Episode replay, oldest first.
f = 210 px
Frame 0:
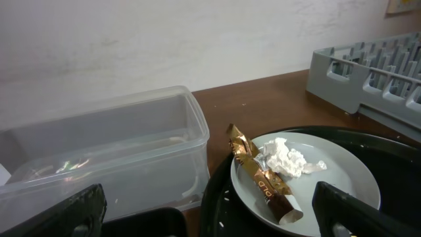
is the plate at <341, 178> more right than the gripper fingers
yes
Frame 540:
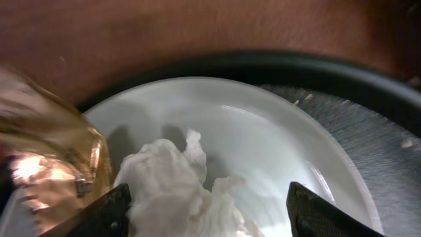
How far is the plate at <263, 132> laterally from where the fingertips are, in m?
right by 0.035
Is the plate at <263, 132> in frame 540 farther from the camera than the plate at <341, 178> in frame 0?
no
